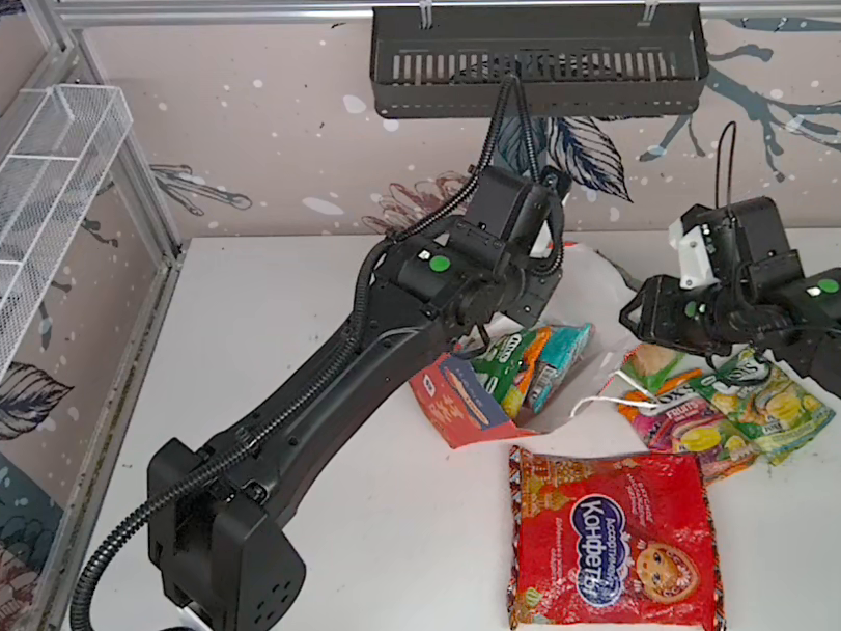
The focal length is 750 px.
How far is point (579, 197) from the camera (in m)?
1.22
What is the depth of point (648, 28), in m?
0.94
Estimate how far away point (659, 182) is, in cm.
119.7
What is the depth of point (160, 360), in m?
1.10
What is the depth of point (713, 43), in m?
1.02
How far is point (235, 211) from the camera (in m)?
1.23
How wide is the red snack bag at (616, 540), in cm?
23.4
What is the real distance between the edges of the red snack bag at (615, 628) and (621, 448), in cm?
21.3
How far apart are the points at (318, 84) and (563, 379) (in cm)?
53.9
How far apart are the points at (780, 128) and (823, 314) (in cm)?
64.4
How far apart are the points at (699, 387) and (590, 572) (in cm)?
31.3
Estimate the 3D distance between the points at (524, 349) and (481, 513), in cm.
20.8
